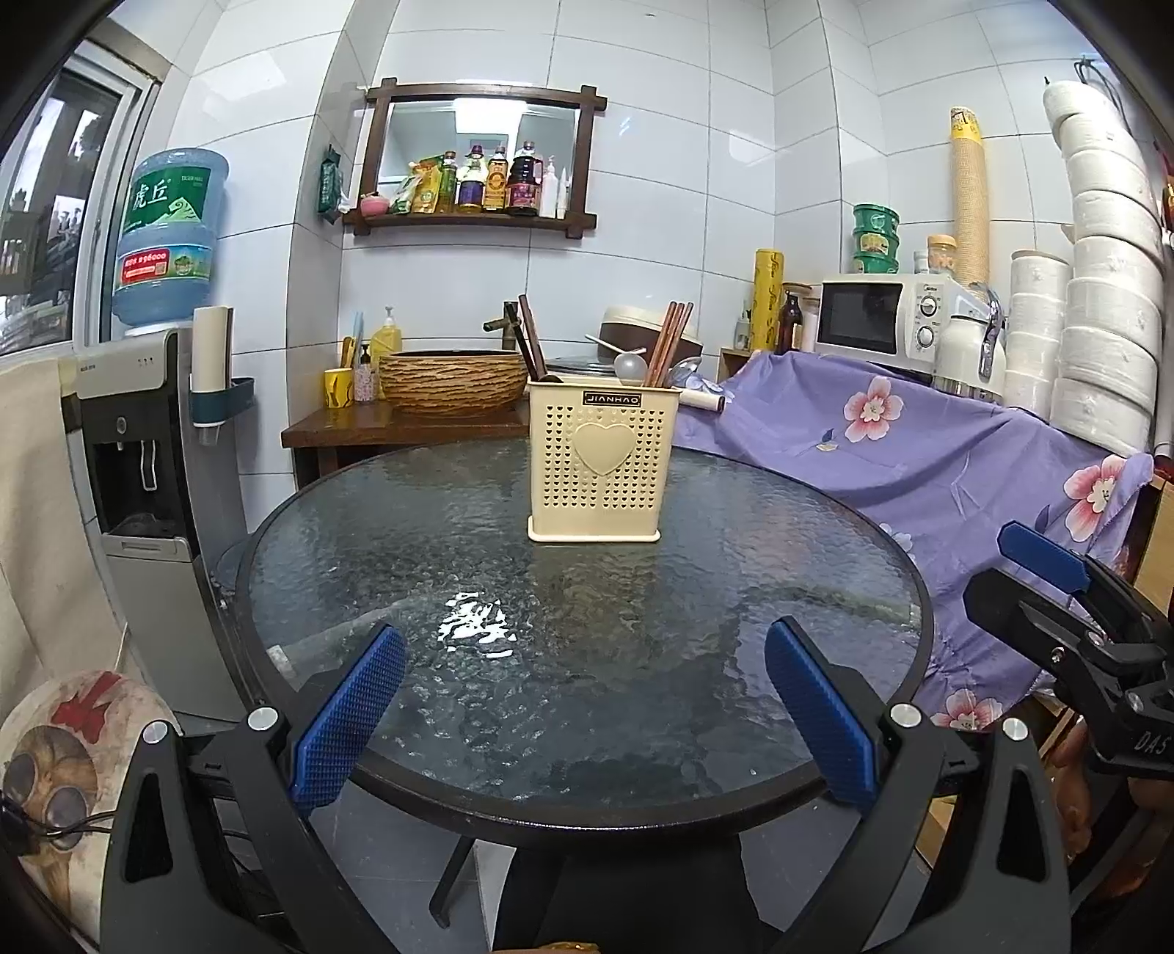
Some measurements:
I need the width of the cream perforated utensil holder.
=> 13.1 cm
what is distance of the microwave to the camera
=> 89.2 cm
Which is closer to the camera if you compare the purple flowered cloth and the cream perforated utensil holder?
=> The cream perforated utensil holder
